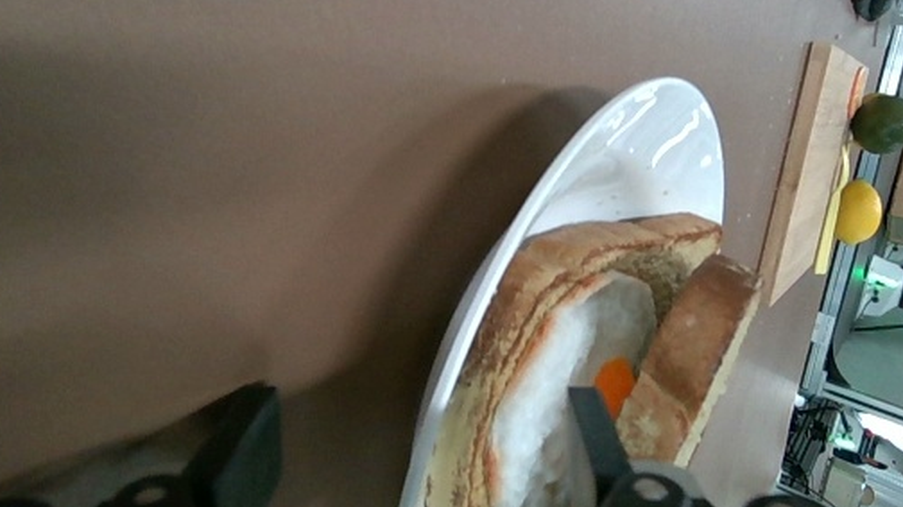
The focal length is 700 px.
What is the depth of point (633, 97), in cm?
19.1
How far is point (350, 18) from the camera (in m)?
0.15
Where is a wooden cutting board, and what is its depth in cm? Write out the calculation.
Location: (816, 138)
Edge pixels: (778, 298), (840, 51)
Span in the image = sqrt((840 - 778)^2 + (298 - 51)^2) = 255 px
Physical span ≈ 23.5 cm
Depth = focal length * physical span / span in the image = 700 * 23.5 / 255 = 64.5 cm
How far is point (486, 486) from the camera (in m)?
0.20
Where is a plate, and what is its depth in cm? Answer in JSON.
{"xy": [645, 156], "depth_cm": 24.8}
